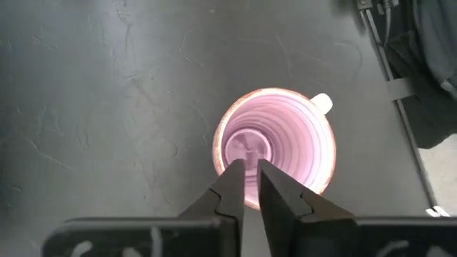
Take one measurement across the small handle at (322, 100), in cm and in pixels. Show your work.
Actual size ≈ 2.4 cm
Edges: (317, 95), (330, 109)
Apparent size = √((330 − 317)² + (109 − 95)²) = 19 px
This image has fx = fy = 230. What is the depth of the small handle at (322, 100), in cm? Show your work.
Distance = focal length × actual size / apparent size = 230 × 2.4 / 19 = 29.1 cm
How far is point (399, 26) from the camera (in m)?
0.52
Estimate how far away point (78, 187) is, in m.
0.23
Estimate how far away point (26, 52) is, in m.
0.24
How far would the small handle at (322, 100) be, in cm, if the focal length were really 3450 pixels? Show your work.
Distance = focal length × actual size / apparent size = 3450 × 2.4 / 19 = 435.8 cm
